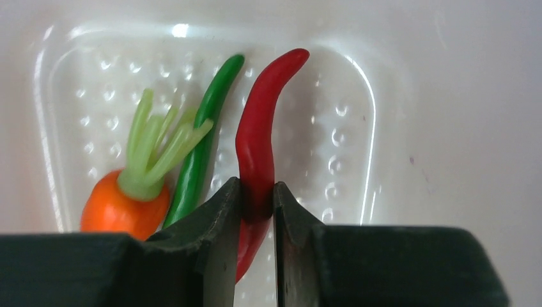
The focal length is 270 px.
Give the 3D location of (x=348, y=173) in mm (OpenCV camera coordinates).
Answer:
(49, 13, 167)

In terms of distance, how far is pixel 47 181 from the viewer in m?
0.187

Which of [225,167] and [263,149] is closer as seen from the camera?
[263,149]

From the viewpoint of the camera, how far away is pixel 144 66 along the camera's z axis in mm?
159

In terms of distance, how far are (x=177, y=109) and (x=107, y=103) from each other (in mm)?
54

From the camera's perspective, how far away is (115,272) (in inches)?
1.27

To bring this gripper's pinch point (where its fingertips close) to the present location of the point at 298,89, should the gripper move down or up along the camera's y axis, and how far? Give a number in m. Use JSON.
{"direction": "up", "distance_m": 0.054}

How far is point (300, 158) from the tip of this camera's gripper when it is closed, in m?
0.034

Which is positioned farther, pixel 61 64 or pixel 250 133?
pixel 61 64

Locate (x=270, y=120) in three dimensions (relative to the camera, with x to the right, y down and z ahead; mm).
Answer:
(1, -15, 135)

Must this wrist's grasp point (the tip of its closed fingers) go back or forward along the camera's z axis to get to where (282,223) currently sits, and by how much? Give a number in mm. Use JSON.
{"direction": "back", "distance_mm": 62}

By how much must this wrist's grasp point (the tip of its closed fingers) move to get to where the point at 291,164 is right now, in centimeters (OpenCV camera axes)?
(2.0, -1.1, 1.9)

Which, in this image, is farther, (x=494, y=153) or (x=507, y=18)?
(x=494, y=153)

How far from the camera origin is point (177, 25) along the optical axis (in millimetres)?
152

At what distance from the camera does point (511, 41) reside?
143 millimetres

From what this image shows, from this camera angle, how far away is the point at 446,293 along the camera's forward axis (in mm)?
29

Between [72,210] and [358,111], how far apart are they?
0.669 ft

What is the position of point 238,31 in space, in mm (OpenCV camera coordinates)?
(-16, -66, 150)

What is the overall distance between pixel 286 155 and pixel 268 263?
0.078 m

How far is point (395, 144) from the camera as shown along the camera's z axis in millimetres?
160

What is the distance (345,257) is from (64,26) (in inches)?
7.71

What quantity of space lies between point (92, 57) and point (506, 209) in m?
0.269

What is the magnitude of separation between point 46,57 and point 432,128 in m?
0.231

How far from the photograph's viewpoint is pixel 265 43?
0.151 meters

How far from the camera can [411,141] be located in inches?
6.28
